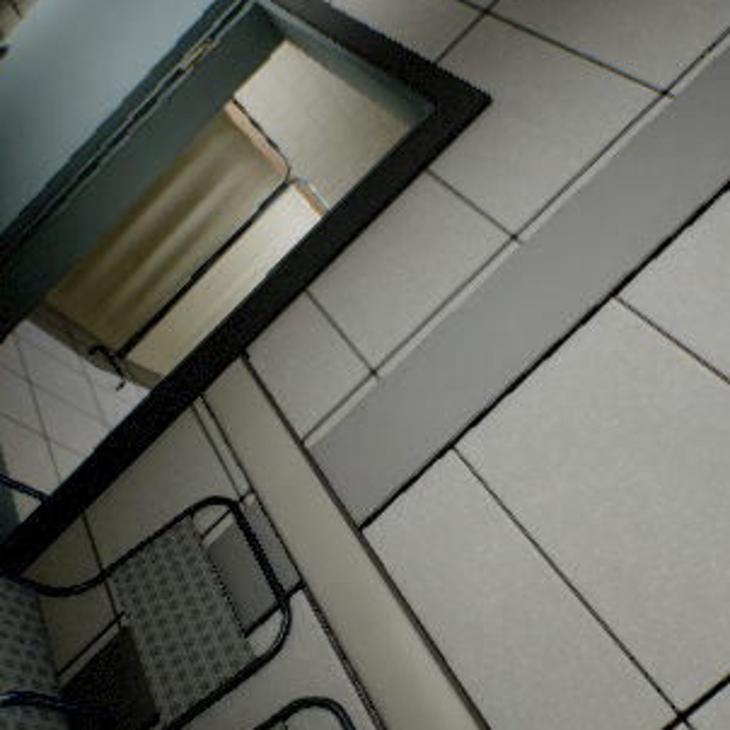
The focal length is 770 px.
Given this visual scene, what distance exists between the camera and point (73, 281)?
483 cm

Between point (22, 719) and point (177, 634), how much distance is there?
370mm

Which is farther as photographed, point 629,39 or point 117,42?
point 117,42

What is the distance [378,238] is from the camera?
2.30m

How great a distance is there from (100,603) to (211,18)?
8.31 ft

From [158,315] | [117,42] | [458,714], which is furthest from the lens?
[158,315]

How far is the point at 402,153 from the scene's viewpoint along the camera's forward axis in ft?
7.85

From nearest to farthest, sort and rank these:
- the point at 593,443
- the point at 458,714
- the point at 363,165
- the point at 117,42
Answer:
the point at 458,714, the point at 593,443, the point at 117,42, the point at 363,165

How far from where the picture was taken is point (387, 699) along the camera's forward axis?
1.45 meters

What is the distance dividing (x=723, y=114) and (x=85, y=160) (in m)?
2.74

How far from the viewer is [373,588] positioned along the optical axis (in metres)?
1.61

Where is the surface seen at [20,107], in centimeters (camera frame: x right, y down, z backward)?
(-165, -120, -409)

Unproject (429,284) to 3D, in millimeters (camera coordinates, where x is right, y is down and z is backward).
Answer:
(173, -197, -2082)

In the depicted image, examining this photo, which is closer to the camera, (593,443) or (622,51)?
(593,443)

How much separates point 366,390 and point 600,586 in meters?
0.83

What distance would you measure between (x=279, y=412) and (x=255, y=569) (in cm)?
43

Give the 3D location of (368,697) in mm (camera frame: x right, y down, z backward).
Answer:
(8, 674, -1477)

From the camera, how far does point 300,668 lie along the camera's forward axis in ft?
5.46

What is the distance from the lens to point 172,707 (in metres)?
1.65

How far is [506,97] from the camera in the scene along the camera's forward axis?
230cm

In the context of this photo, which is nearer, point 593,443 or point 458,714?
point 458,714

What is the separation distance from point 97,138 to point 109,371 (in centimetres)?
202

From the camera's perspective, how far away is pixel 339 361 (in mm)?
2121
